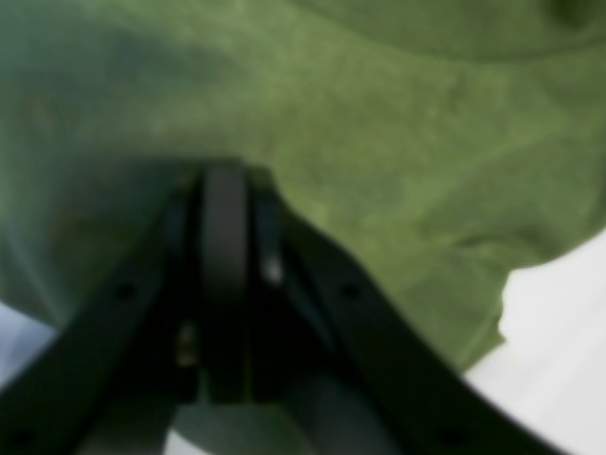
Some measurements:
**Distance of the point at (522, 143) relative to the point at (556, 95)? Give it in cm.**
That's roughly 1.3 centimetres.

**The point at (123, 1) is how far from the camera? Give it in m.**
Maybe 0.129 metres.

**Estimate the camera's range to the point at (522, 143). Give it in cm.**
14.1 centimetres, roughly.

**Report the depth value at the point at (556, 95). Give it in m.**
It's roughly 0.140 metres from the lens.

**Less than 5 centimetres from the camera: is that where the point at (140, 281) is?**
no

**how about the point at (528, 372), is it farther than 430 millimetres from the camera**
no

